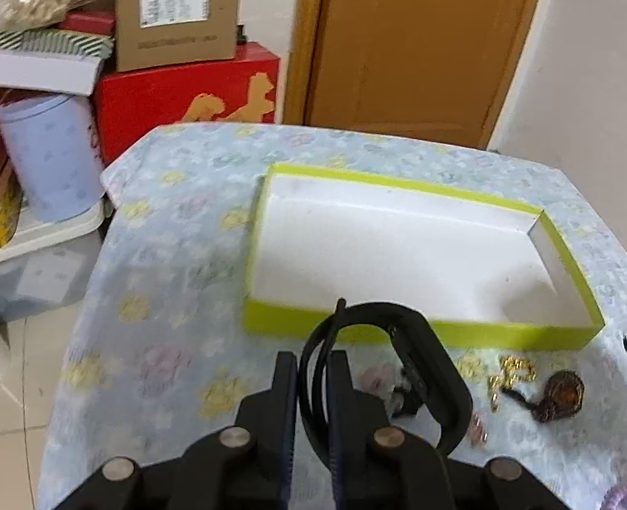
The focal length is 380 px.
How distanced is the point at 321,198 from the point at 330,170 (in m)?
0.028

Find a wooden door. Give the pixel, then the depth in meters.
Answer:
(420, 23), 0.933 meters

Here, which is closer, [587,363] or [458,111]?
[587,363]

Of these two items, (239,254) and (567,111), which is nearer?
(239,254)

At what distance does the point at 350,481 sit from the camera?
0.064m

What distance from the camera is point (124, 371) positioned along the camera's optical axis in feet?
0.653

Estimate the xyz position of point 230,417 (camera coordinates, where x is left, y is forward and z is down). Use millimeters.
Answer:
(45, 192, 89)

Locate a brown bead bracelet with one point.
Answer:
(559, 393)

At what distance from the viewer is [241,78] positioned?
0.735 m

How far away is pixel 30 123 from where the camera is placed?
1.615 ft

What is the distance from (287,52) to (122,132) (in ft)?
1.573

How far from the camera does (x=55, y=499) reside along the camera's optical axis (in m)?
0.133

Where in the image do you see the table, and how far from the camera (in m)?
[166,334], 0.223 m

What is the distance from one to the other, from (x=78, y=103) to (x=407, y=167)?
0.570 m

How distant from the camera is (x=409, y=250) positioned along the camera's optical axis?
0.310 metres

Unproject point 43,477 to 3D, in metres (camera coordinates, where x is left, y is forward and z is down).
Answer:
(0.146, 0.140, 0.119)

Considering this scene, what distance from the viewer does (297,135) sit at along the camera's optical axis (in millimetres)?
429

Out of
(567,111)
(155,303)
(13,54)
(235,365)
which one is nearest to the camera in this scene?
(235,365)

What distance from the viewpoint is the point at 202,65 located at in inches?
26.54

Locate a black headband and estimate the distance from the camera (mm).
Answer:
[432,370], 124 mm

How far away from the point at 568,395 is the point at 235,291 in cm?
25.4

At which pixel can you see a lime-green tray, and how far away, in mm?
[407,251], 308 mm
